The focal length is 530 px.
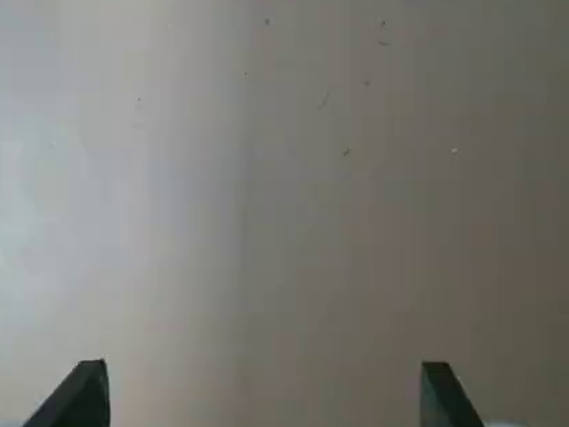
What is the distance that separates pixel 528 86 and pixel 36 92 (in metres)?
0.51

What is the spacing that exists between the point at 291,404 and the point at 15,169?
1.321 ft

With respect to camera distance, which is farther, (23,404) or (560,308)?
(23,404)

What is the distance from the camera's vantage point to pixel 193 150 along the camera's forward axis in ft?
1.83

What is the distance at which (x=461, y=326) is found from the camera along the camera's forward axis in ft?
1.91

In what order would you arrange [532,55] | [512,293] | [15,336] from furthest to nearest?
[15,336] > [512,293] > [532,55]

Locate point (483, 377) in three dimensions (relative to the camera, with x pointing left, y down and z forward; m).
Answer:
(-0.223, 0.183, 0.595)

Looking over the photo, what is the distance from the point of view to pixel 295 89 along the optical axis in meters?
0.54

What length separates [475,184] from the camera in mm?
547

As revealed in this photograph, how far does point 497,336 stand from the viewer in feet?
1.91

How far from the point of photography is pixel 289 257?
578mm

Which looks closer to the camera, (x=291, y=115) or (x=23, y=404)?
(x=291, y=115)

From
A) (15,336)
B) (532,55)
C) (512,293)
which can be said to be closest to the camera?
(532,55)

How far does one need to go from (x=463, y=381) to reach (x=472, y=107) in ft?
1.00

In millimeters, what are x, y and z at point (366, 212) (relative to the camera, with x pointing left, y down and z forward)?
(-87, -2, 561)

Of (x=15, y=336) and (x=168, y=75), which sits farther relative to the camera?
(x=15, y=336)

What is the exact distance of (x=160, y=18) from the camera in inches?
20.87

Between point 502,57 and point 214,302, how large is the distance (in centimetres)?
39.9

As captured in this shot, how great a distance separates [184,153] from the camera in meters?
0.56

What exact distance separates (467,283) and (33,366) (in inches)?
19.77

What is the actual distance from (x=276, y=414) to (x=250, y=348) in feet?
0.28

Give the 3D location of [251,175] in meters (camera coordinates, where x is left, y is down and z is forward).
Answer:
(0.034, -0.041, 0.560)

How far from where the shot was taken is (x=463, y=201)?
0.55m
